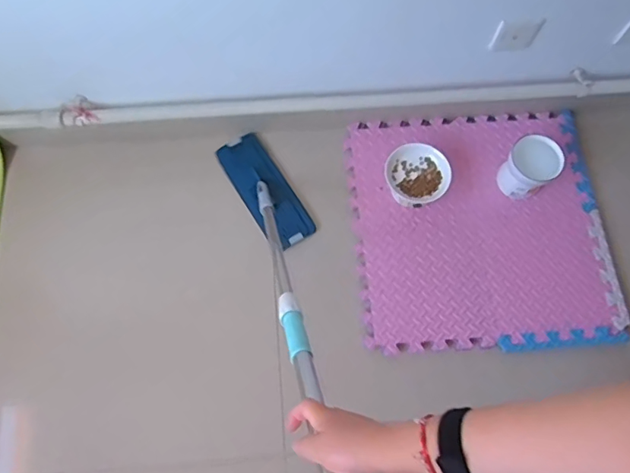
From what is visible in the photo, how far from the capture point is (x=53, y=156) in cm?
134.2

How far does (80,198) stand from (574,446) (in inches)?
51.40

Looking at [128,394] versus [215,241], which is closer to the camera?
[128,394]

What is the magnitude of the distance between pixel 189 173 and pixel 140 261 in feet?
0.92

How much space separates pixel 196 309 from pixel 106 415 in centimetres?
32.4

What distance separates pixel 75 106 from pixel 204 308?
56.9 centimetres

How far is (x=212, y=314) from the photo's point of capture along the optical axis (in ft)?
4.30

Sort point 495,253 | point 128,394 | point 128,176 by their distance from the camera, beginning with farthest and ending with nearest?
point 128,176 > point 495,253 > point 128,394

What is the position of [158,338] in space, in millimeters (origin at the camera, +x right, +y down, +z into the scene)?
(-389, 252, 1277)

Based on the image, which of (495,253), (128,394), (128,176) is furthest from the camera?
(128,176)

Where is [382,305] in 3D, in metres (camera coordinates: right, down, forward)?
(0.159, 0.161, 1.203)

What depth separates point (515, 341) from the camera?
120.7cm

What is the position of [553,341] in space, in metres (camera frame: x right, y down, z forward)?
(0.560, 0.247, 1.204)

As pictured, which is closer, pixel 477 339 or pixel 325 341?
pixel 477 339

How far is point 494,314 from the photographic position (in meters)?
1.21

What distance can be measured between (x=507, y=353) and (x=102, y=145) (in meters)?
1.17

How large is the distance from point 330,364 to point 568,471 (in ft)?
3.20

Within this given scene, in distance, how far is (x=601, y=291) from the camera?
1.26m

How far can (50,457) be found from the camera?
107.1 centimetres

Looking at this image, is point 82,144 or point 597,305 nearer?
point 597,305

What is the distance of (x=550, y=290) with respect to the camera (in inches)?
49.02

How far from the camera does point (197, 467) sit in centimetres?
108.8

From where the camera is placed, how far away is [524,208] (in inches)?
52.45
